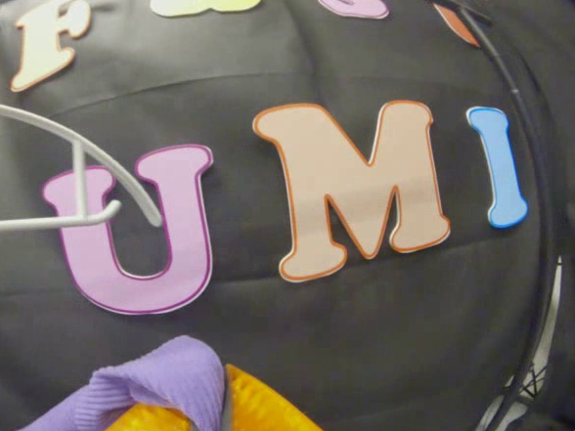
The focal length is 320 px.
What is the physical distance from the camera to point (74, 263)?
41.8 centimetres

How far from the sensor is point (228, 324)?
18.34 inches

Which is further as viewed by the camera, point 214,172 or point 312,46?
point 312,46

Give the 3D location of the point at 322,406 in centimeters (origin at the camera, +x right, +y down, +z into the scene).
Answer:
(9.1, 39.9, 49.2)

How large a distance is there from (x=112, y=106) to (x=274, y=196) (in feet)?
1.076

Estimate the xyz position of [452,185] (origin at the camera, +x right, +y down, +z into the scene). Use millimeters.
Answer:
(327, -70, 551)

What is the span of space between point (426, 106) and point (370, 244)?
0.337 metres

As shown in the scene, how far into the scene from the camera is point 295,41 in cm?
52.2

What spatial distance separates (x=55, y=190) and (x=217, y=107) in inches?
12.55

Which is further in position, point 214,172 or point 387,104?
point 387,104

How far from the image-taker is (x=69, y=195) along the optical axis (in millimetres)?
426

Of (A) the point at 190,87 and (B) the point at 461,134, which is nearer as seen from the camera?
(A) the point at 190,87

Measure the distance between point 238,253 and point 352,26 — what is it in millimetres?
590

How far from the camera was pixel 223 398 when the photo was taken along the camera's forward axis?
100 millimetres

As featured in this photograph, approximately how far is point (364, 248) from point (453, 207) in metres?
0.218

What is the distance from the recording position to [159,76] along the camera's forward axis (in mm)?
465

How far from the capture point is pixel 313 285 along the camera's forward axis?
1.617 feet

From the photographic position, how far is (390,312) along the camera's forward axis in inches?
20.46

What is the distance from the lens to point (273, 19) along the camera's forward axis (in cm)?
52.7

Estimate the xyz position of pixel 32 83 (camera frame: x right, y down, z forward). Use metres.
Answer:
(-0.478, -0.324, 0.419)

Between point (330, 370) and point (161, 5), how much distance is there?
0.894 meters
